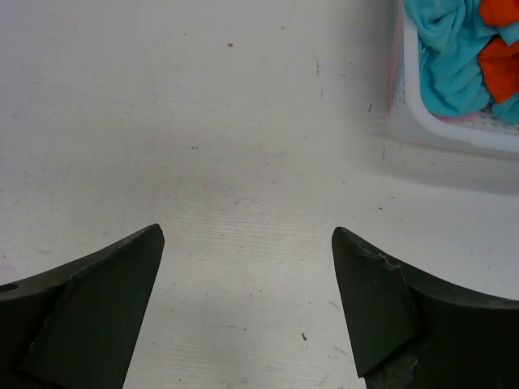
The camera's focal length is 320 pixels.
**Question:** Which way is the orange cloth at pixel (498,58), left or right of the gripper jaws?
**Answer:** right

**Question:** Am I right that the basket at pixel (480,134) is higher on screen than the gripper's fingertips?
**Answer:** Yes

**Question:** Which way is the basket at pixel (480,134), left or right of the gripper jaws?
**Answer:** right

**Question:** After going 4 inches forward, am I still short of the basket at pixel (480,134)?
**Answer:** Yes

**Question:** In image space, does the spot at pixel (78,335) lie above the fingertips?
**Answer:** No

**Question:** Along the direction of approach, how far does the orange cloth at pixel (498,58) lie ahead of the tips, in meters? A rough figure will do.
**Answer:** 0.25

